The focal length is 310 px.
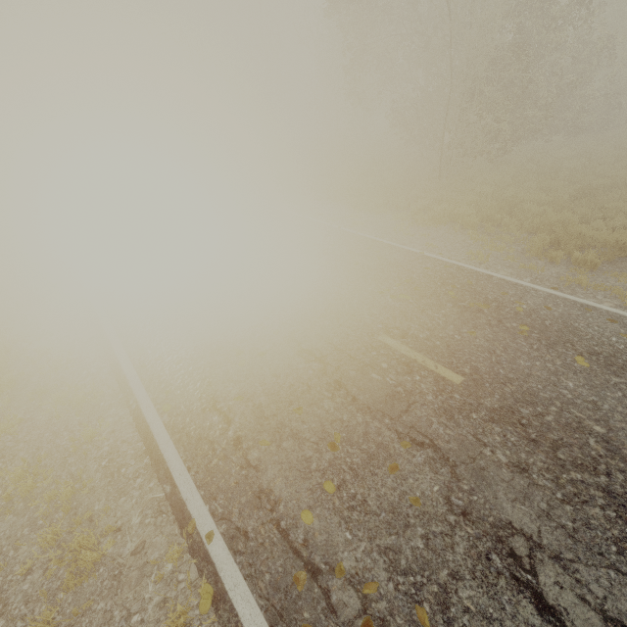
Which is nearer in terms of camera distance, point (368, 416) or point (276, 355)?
point (368, 416)

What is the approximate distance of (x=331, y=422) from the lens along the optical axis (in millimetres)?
4207

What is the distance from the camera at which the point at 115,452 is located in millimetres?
4398

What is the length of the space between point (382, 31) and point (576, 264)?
22816 millimetres

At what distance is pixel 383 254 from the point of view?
844 cm

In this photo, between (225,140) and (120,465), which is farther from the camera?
(225,140)

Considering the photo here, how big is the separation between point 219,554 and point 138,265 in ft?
27.3

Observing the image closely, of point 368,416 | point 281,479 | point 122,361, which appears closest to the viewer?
point 281,479

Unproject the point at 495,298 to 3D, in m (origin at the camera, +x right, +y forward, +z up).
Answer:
(3.65, 6.29, 0.30)

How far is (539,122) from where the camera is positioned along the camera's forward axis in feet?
55.2

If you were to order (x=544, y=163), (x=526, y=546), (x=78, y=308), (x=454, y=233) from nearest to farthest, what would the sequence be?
1. (x=526, y=546)
2. (x=78, y=308)
3. (x=454, y=233)
4. (x=544, y=163)

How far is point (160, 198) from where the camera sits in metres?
15.9

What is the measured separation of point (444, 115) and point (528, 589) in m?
20.6

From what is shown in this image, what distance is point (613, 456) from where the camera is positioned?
3496mm

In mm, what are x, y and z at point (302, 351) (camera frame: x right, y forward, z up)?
(-194, 5410, -651)

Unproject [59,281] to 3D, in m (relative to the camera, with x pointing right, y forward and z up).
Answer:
(-7.51, 9.26, 0.94)

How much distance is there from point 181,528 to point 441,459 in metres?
3.03

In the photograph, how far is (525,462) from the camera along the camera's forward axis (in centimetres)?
352

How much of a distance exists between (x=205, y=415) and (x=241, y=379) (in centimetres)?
77

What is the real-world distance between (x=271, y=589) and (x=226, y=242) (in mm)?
8867

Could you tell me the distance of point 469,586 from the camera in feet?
8.98

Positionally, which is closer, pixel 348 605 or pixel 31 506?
pixel 348 605
